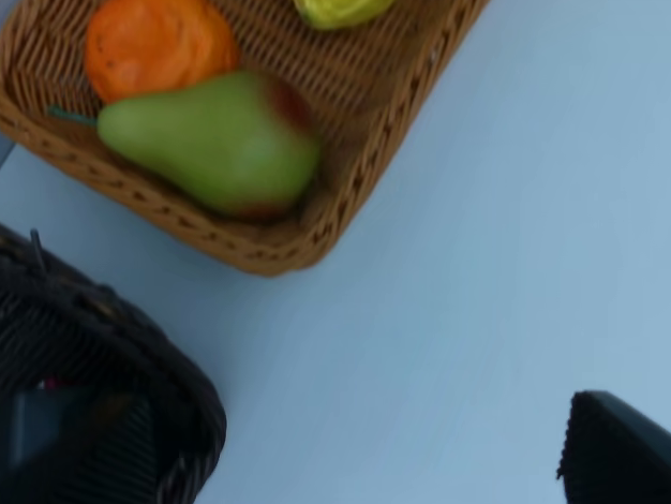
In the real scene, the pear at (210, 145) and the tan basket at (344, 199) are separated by 0.065 m, point to point.
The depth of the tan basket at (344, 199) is 0.290 m.
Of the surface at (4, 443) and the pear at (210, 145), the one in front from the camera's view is the surface at (4, 443).
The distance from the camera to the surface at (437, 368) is 0.343 m.
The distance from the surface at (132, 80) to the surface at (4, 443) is 0.178 m.
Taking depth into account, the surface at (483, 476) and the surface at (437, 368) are 0.059 m apart.
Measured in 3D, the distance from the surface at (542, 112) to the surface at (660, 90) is 0.062 m.
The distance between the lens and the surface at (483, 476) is 0.338 m.
